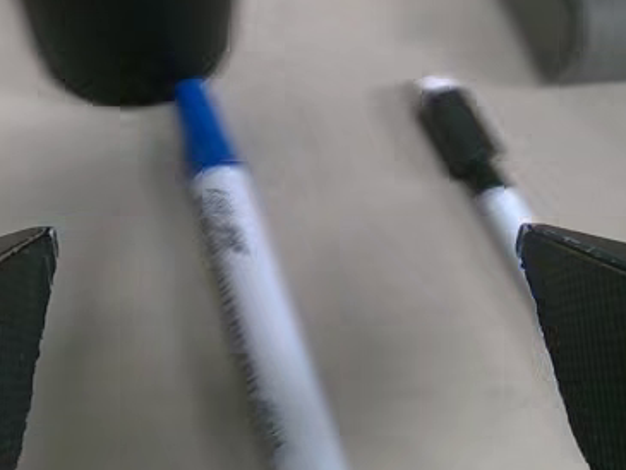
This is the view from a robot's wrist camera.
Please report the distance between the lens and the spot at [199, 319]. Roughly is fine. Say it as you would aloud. six inches
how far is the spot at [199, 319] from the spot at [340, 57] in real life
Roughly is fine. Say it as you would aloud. four inches
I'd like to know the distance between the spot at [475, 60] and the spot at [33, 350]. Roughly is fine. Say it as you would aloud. six inches
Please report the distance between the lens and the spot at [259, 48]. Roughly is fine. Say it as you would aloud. eight inches
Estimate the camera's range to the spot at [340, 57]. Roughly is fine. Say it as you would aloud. eight inches
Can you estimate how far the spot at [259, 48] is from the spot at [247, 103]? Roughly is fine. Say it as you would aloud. one inch
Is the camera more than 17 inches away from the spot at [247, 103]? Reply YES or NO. NO
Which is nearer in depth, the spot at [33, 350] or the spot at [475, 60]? the spot at [33, 350]
